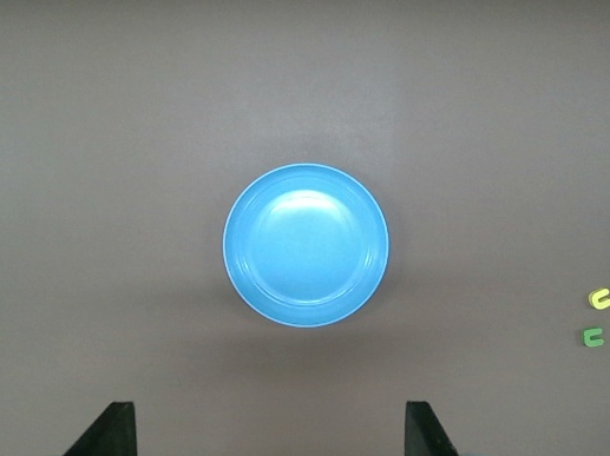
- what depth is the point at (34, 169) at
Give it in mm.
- Roughly 561 millimeters.
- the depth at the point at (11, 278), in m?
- Roughly 0.571 meters.
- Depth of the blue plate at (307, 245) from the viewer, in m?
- Roughly 0.565 meters.
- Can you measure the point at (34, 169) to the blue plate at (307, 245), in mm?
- Roughly 351 millimeters.
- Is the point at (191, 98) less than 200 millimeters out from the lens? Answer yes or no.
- No.
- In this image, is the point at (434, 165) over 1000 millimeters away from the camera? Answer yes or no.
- No.
